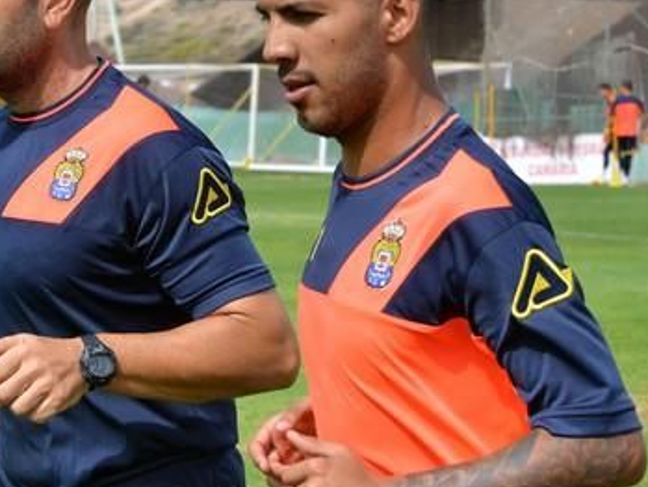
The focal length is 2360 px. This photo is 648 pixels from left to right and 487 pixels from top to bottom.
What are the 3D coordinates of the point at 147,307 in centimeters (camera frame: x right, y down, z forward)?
(-38, 14, 503)

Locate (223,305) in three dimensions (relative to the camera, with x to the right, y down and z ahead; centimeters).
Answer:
(-21, 13, 487)

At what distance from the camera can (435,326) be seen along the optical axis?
399 cm

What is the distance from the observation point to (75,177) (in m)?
5.03

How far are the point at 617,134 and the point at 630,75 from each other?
465 inches

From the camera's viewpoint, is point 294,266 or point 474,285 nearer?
point 474,285

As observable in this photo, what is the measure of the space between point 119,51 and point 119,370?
59.0 metres

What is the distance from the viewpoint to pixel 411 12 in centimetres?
421

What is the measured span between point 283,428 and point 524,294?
0.55 meters

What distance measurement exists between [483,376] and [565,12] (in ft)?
172

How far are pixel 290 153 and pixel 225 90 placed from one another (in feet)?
19.7

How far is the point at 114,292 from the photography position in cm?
501

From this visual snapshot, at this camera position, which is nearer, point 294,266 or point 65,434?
point 65,434

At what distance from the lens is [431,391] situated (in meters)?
4.01

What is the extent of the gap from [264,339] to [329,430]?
71cm

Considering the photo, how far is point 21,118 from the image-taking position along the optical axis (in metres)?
5.27

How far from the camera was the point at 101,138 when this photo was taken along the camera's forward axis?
5.08m

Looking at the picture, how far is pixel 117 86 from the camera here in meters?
5.25

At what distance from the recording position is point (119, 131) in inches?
200

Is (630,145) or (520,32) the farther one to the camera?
(520,32)

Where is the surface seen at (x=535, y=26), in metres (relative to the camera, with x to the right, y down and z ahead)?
(4.99, -5.10, 55.59)

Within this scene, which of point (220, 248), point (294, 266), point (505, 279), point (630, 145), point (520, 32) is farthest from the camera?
point (520, 32)

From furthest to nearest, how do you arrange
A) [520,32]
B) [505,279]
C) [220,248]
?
[520,32] → [220,248] → [505,279]
